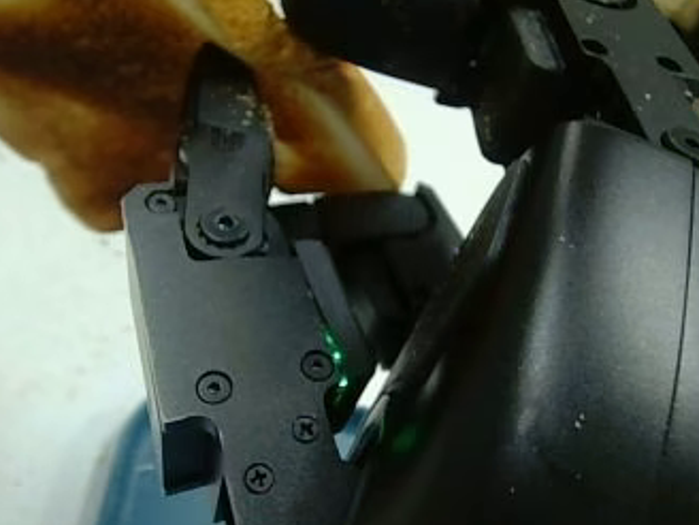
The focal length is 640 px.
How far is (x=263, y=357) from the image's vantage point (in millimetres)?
77

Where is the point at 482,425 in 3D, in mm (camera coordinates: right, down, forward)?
(12, 15, 57)

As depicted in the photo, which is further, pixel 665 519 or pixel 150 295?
pixel 150 295

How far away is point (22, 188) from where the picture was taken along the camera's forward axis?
281 mm

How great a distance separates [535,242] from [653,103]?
0.119 ft

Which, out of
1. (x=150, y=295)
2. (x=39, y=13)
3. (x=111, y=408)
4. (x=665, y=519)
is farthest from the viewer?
(x=111, y=408)

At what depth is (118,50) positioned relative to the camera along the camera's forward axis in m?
0.117

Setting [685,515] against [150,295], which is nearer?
[685,515]

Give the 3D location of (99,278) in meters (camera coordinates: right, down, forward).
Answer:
(-0.107, 0.007, 0.274)

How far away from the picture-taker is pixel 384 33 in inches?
4.22

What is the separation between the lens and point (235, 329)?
78 mm

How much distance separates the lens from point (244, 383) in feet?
0.245

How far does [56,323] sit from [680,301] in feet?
0.799

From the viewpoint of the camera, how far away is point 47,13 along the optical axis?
0.371 feet

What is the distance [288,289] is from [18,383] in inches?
7.75

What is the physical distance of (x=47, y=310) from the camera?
0.841 feet

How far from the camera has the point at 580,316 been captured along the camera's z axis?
6.2cm

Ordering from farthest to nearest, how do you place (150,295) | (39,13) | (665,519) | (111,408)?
(111,408)
(39,13)
(150,295)
(665,519)

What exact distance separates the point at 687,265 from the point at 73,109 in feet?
0.365

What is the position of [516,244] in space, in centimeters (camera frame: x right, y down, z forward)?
(1.8, -0.2, 6.9)

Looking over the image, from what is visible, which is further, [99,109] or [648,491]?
[99,109]

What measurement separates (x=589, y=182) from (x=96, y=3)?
0.287ft
